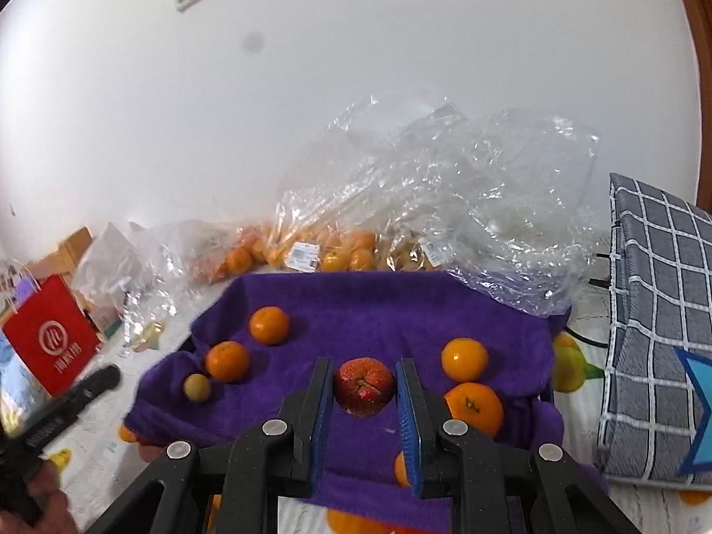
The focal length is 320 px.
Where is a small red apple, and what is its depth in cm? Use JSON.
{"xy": [362, 383], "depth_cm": 10.7}
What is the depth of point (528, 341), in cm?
21.3
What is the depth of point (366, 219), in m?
0.404
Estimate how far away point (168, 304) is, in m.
0.381
